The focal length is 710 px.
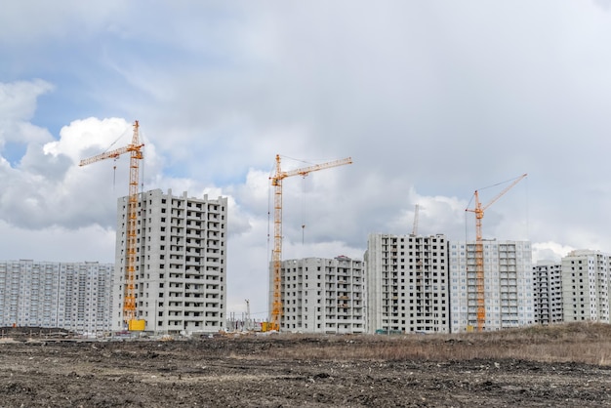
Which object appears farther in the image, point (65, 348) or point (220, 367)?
point (65, 348)

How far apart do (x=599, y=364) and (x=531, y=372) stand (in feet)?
27.6

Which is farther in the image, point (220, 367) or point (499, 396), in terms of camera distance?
point (220, 367)

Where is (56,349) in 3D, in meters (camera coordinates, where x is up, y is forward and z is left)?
(-11.81, 57.56, 20.19)

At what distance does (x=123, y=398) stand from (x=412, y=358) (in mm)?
28009

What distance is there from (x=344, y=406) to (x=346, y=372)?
42.7ft

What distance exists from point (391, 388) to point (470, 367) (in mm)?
14102

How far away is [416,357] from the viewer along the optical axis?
47.0 metres

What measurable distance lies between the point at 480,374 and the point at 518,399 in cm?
1008

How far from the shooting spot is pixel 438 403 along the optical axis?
70.9 feet

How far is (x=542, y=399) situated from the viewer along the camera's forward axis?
23.4m

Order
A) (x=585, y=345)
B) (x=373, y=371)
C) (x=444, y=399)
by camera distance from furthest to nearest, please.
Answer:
(x=585, y=345)
(x=373, y=371)
(x=444, y=399)

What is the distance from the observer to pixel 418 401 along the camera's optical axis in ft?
71.6

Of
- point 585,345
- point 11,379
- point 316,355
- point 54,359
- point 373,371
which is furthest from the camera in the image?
point 585,345

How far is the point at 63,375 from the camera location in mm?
30141

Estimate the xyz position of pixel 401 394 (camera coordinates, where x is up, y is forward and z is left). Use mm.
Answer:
(-6310, 23516, -3179)

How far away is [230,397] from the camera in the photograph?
73.3 ft

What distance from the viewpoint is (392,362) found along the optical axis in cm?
4272

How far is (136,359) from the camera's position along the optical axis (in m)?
44.1

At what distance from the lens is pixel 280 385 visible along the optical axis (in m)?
27.0

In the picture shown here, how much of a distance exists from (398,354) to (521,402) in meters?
25.8

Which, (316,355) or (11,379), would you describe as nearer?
(11,379)

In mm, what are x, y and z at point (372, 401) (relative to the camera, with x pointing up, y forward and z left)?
(-6037, 21719, -2042)
